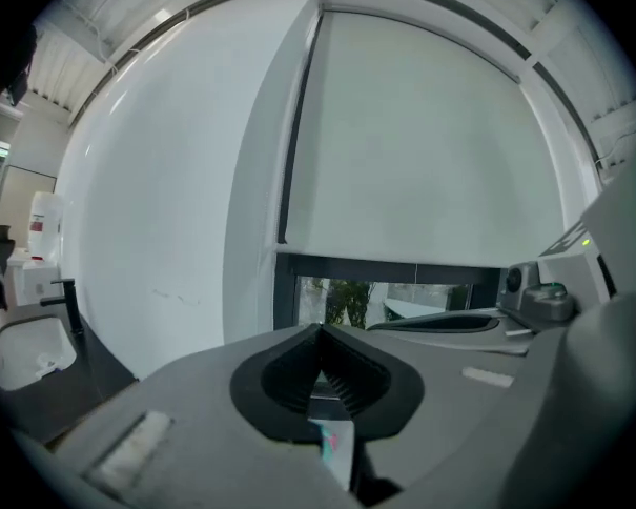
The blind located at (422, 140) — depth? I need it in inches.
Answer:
13.7 in
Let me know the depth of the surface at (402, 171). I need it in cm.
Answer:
35.1 cm
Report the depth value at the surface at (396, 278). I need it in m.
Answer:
0.422 m
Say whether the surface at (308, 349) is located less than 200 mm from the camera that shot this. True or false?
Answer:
True
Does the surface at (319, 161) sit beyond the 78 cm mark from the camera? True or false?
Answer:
False
